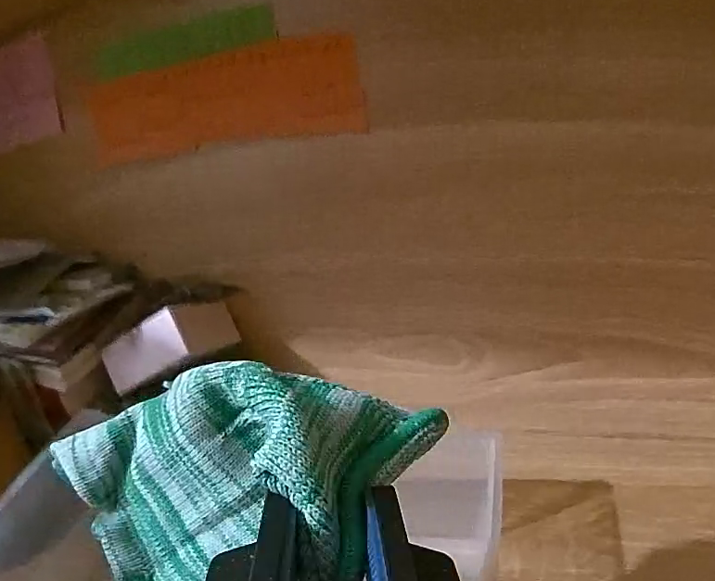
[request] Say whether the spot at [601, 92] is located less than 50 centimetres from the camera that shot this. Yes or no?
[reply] Yes
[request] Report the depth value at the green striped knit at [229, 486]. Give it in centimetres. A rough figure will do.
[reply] Approximately 12 centimetres
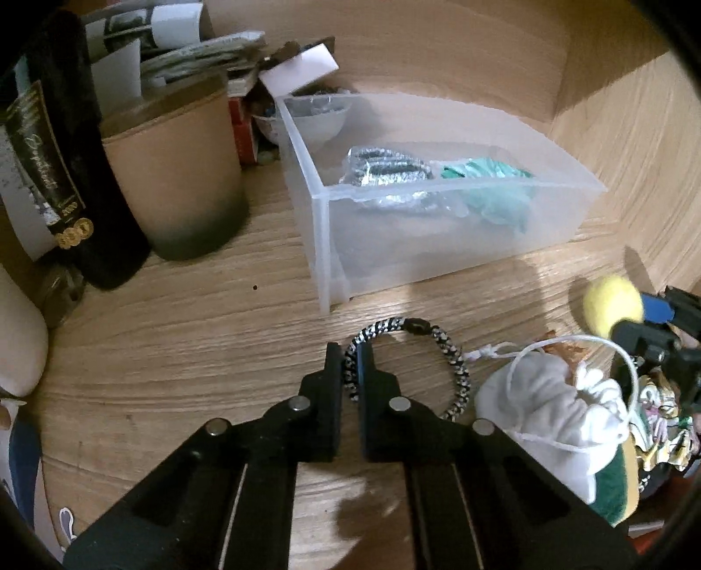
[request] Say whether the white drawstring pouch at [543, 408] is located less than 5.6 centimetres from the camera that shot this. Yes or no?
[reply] No
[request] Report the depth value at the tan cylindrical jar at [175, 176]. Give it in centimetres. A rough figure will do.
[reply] Approximately 11 centimetres
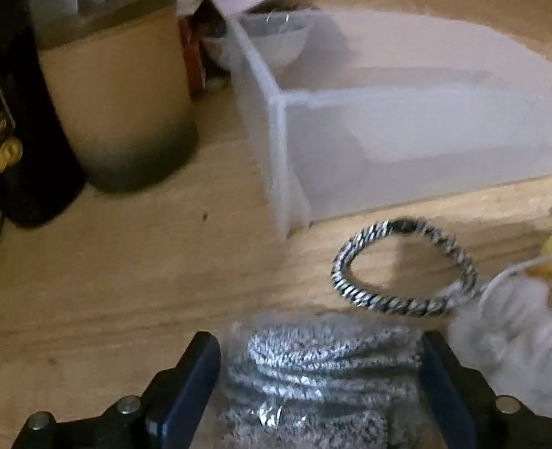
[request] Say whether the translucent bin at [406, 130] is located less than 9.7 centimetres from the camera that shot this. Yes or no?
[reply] No
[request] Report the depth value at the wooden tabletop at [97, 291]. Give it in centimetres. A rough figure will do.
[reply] Approximately 15 centimetres
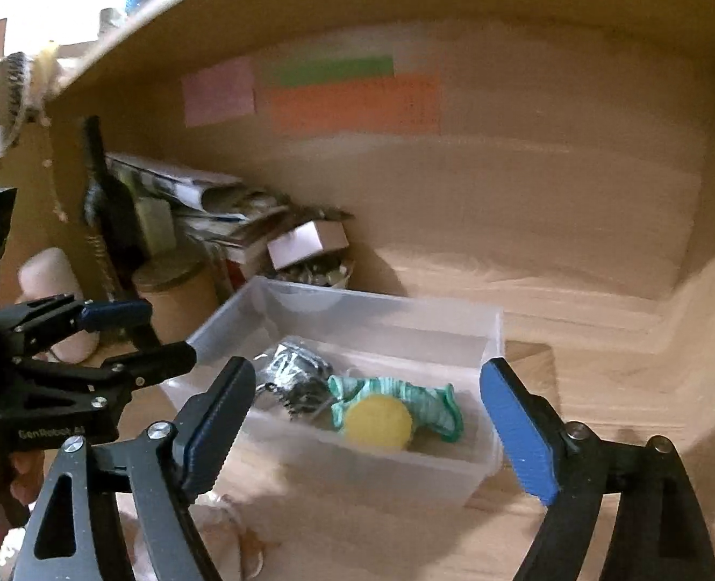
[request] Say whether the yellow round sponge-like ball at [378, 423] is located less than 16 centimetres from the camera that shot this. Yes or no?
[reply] No
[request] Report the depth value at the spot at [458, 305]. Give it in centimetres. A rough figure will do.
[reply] Approximately 28 centimetres
